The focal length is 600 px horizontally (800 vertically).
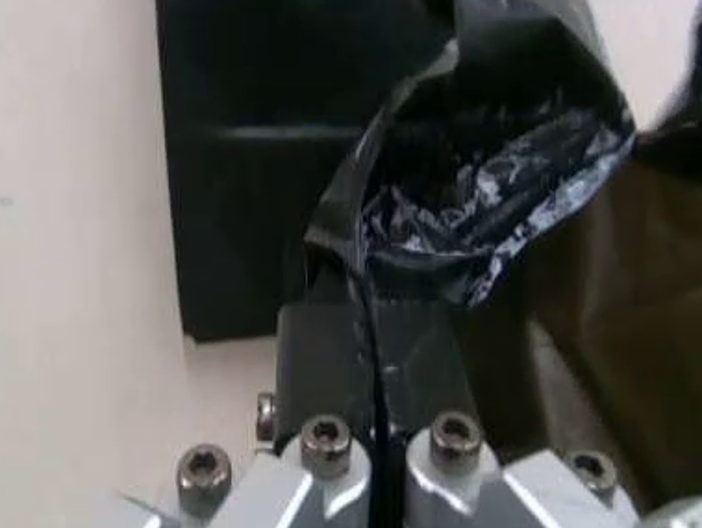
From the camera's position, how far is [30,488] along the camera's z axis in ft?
1.47

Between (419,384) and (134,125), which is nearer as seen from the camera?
(419,384)

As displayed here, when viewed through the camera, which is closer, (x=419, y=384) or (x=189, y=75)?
(x=419, y=384)

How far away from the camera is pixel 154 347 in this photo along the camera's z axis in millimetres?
452

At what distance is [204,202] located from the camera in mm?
400

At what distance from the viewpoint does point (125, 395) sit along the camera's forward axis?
0.46 meters

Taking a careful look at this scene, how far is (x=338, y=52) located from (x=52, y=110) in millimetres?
189

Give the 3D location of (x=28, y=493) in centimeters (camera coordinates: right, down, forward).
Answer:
(-25.6, 13.7, 44.9)

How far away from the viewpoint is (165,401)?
18.48 inches

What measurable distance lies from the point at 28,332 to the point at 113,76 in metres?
0.15

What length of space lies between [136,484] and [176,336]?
0.11 m

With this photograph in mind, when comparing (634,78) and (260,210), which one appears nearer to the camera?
(260,210)

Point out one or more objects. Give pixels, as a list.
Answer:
- garbage bag [488,167]

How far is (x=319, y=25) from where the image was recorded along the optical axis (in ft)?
1.28

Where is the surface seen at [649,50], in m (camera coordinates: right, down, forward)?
(0.255, -0.137, 0.543)

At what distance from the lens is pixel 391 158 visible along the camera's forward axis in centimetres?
14.1

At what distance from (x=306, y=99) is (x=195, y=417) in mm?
219

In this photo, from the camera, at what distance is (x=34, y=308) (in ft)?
1.34
